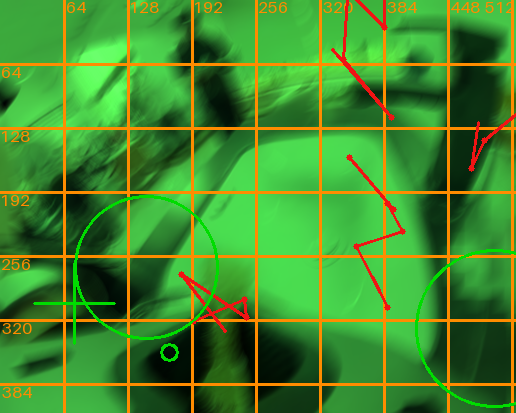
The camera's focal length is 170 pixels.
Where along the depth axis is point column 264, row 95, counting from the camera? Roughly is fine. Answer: 3.3 m from the camera.
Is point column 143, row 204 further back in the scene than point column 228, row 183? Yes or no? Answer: Yes
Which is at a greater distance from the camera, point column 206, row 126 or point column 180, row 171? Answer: That would be point column 206, row 126.
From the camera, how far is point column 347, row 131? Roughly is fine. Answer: 0.4 m.
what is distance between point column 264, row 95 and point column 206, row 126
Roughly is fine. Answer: The distance is about 1.5 m.
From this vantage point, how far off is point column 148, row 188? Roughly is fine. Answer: Close to 2.6 m.
